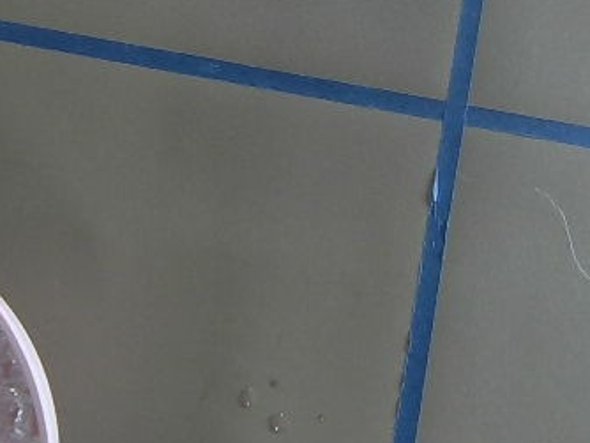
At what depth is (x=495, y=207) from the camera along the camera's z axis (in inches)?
15.28

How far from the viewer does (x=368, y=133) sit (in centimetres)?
38.9

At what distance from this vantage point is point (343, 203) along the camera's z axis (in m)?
0.387

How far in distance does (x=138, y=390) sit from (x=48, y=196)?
0.099 m

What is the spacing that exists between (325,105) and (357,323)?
0.104m

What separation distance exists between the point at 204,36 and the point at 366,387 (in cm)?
18.3

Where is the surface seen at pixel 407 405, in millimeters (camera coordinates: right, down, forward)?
(51, 83, 382)

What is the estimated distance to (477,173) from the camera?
1.276 feet

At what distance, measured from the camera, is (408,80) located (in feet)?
1.283

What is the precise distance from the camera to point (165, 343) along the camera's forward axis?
0.381m

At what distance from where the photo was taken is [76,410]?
378 millimetres

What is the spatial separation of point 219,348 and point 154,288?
4.1 cm

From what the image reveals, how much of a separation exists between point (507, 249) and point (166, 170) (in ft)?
0.541

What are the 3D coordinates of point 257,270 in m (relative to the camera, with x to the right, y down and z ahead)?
(-0.018, 0.023, 0.384)

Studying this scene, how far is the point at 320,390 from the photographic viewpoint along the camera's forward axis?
15.01 inches

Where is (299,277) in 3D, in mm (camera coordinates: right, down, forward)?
(2, 26, 384)

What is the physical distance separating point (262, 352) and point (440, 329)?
0.083 metres

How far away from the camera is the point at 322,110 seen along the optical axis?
1.277 feet
